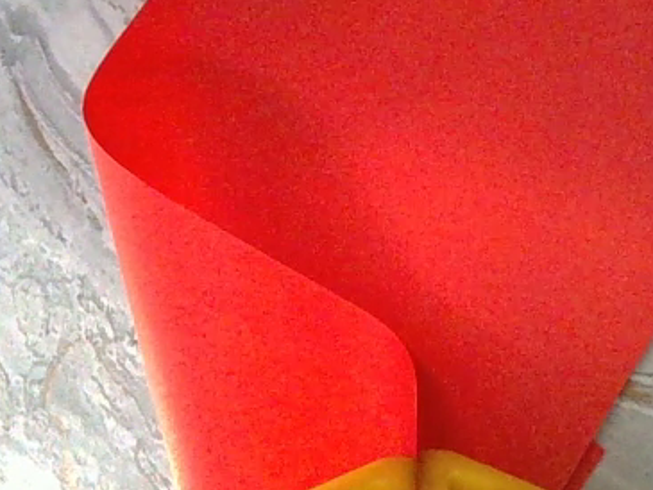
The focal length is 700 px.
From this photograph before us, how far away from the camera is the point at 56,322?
0.15 metres

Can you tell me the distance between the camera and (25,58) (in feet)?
0.51

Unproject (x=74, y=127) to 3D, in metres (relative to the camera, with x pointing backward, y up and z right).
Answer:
(-0.147, 0.024, -0.050)

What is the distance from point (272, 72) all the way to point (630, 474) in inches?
3.05

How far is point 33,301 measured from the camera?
158mm

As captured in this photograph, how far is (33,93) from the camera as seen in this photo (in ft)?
0.50

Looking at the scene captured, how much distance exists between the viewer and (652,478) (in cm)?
8.7

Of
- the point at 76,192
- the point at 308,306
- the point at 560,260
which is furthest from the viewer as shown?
the point at 76,192

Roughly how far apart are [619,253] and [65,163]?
11.2 cm

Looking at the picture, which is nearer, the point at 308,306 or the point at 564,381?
the point at 564,381

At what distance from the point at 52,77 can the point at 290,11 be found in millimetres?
66

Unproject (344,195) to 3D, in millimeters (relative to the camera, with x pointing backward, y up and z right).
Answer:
(-103, 7, 3)

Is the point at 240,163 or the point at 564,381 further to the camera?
the point at 240,163

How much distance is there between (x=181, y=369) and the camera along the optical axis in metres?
0.12

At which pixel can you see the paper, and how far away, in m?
(550, 101), 0.086 m

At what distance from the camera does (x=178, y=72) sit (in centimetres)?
11.8

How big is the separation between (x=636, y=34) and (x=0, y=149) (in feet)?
0.44

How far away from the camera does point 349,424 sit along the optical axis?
0.348ft
